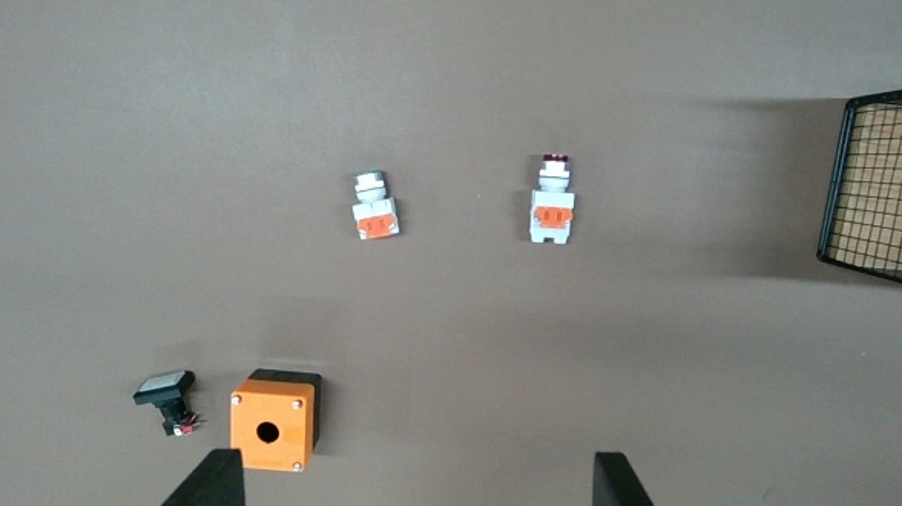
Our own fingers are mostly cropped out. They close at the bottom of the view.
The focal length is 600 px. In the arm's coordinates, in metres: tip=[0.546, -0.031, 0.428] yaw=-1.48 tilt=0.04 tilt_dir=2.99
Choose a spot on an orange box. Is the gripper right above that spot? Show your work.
Orange box: at (275, 408)
Spot straight below the gripper: (450, 266)
Offset right in the image ≈ -0.169 m
Offset up in the image ≈ -0.128 m
Image right, in the arm's axes = (cos(yaw), sin(yaw)) = (cos(-1.48), sin(-1.48)) = (0.091, -0.996)
Image up, in the arm's axes = (-sin(yaw), cos(yaw)) = (0.996, 0.091)
Move = offset right * image right + offset up * image up = -0.169 * (0.091, -0.996) + (-0.128) * (0.996, 0.091) = (-0.143, 0.157) m
Goal = tip + move = (0.546, -0.031) + (-0.143, 0.157) = (0.403, 0.126) m
Length of the move = sqrt((-0.143)^2 + 0.157^2) = 0.212 m
Lined up (within 0.02 m)? 0.212 >= 0.02, so no
